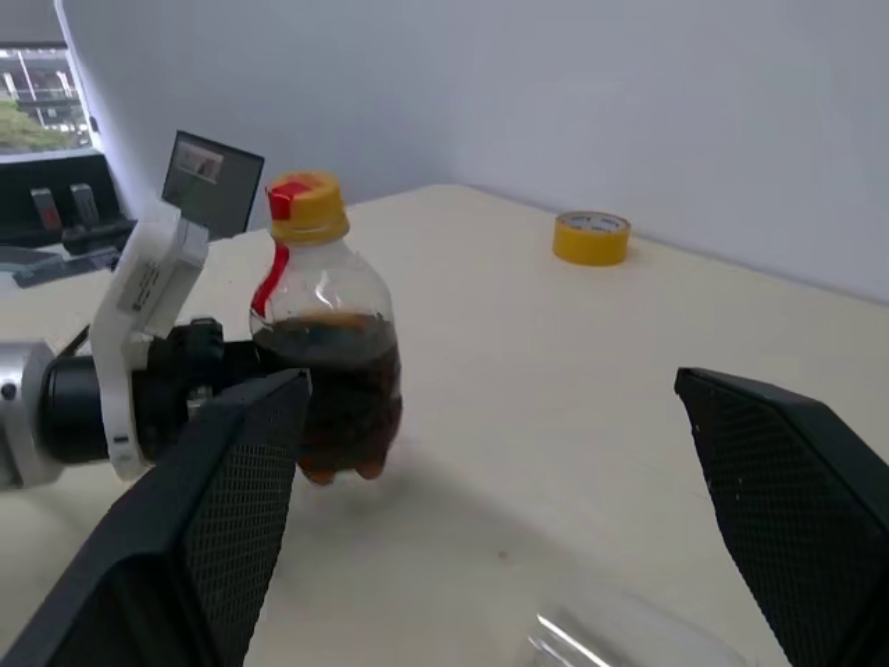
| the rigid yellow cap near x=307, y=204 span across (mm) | 31 |
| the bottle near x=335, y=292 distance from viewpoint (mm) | 244 |
